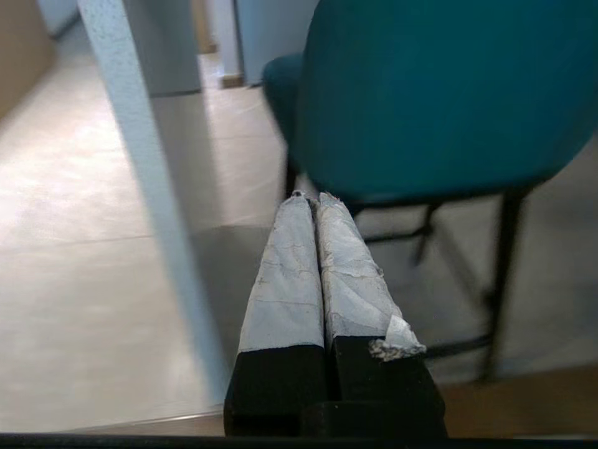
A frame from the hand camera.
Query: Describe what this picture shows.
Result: A gripper with grey tape on its closed tips points toward a teal chair with dark legs on a pale tiled floor.
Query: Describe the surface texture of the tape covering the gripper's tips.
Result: Wrinkled, with frayed edges
Query: Would you say the spot at pixel 4,33 lies more than 300 centimetres from where the camera is?
Result: no
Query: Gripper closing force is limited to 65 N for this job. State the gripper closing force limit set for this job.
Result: The gripper closing force is limited to 65 N.
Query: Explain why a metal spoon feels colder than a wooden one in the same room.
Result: Metal conducts heat away from your hand faster than wood does, so it feels colder.
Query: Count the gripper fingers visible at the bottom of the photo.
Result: Two fingers
Query: I need to know which is nearer the camera, the spot at pixel 575,422 or the spot at pixel 22,204.
Result: the spot at pixel 575,422
Query: Say the depth of the teal stool near 436,100. (in centimetres) Round it. Say it as you would aloud.
Result: forty centimetres
